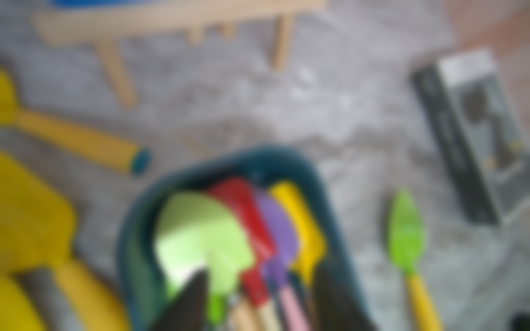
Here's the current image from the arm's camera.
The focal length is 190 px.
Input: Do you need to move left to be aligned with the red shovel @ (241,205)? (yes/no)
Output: Yes
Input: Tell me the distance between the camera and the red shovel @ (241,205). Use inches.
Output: About 7.0 inches.
